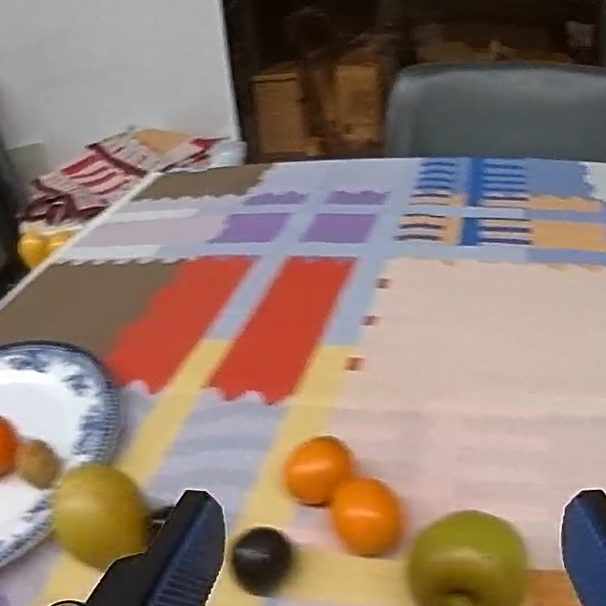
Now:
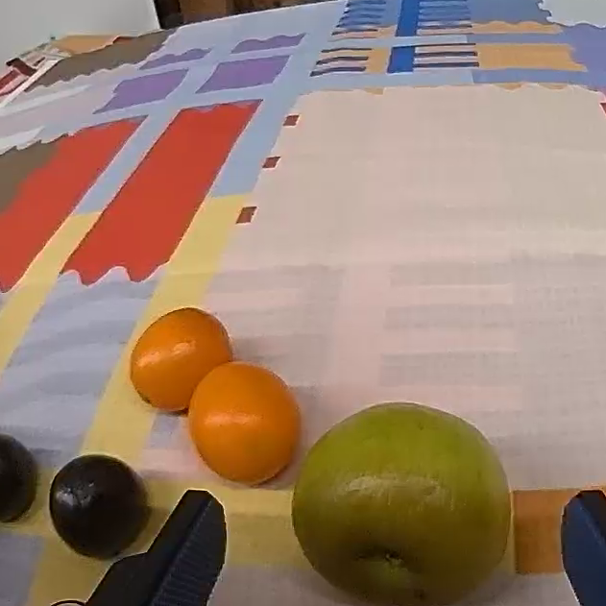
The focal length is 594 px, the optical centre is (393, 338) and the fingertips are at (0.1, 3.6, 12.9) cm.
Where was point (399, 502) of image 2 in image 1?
[469, 563]
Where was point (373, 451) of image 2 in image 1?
[453, 535]
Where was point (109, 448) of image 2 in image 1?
[272, 524]
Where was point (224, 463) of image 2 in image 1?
[357, 542]
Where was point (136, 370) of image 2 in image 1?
[290, 475]
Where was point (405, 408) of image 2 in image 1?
[473, 513]
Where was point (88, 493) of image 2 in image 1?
[268, 553]
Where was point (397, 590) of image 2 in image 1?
out of view
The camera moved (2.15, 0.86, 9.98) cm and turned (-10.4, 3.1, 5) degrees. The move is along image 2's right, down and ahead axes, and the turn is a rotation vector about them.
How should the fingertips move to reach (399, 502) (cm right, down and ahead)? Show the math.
In image 1: (469, 563)
Lens distortion: too large to triangulate
Depth ≈ 11.2 cm
Right of the camera = (x - centre x) × depth / focal length = (399 - 393) × 11.2 / 594 = 0.1 cm
Down from the camera = (y - centre y) × depth / focal length = (502 - 338) × 11.2 / 594 = 3.1 cm
From the fingertips = (right, down, depth) - fingertips = (0.1, 3.1, 11.2) - (0.1, 3.6, 12.9) = (0.0, -0.5, -1.7) cm
Between the fingers? yes
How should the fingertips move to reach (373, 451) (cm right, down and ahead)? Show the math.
In image 1: (453, 535)
Lens distortion: too large to triangulate
Depth ≈ 11.8 cm
Right of the camera = (x - centre x) × depth / focal length = (373 - 393) × 11.8 / 594 = -0.4 cm
Down from the camera = (y - centre y) × depth / focal length = (451 - 338) × 11.8 / 594 = 2.2 cm
From the fingertips = (right, down, depth) - fingertips = (-0.4, 2.2, 11.8) - (0.1, 3.6, 12.9) = (-0.5, -1.4, -1.1) cm
Between the fingers? maybe
